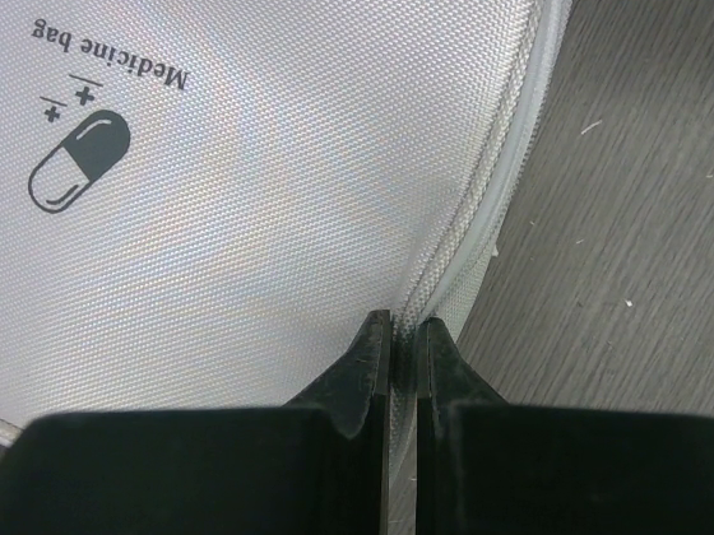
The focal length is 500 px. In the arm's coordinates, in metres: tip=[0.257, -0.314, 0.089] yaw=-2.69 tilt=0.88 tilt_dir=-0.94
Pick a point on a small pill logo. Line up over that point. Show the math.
Small pill logo: pixel (97, 144)
Spot straight below the gripper: (402, 324)
Error right in the image ≈ -0.101 m
Error up in the image ≈ 0.057 m
Image right, in the arm's axes = (cos(yaw), sin(yaw)) = (cos(-2.69), sin(-2.69)) = (-0.900, -0.436)
Image up, in the arm's axes = (-sin(yaw), cos(yaw)) = (0.436, -0.900)
Move = error right × image right + error up × image up = -0.101 × (-0.900, -0.436) + 0.057 × (0.436, -0.900) = (0.116, -0.007) m
Goal = tip + move = (0.257, -0.314) + (0.116, -0.007) = (0.373, -0.321) m
Length of the move = √(0.116² + (-0.007)²) = 0.116 m
Lined up already (within 0.02 m)? 0.116 ≥ 0.02, so no
